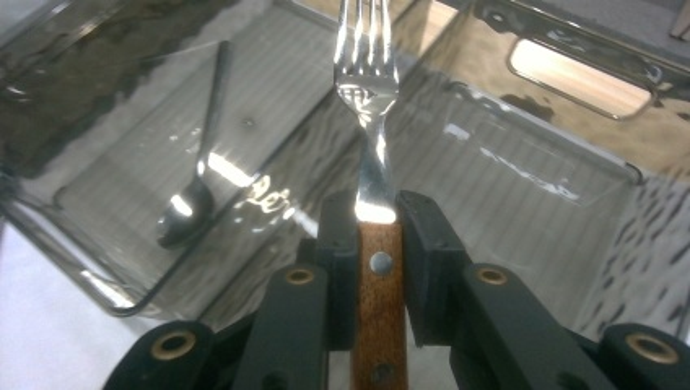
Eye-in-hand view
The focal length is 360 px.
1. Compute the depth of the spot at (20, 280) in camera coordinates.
About 0.224 m
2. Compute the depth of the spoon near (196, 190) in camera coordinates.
About 0.238 m
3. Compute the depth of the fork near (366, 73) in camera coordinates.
About 0.104 m
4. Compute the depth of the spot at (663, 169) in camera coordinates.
About 0.222 m
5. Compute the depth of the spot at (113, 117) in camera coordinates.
About 0.271 m
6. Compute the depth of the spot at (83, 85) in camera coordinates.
About 0.247 m
